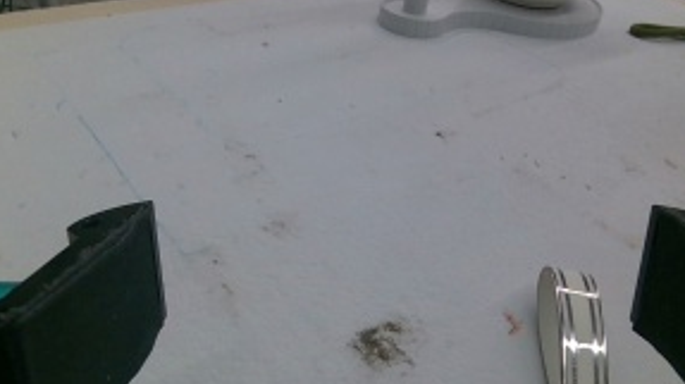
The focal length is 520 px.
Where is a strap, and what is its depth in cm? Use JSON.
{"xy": [574, 378], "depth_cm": 17.6}
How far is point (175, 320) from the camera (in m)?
0.191
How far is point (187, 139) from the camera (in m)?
0.281
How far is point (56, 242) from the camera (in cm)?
21.3
